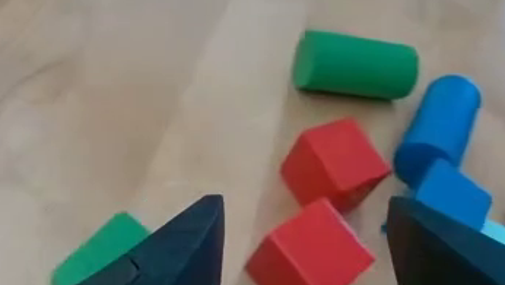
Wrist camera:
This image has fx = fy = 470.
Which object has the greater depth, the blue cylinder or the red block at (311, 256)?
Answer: The blue cylinder
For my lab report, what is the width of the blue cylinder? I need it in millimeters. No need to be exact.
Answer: Around 27 millimeters
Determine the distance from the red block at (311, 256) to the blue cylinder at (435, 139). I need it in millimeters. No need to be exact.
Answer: Around 93 millimeters
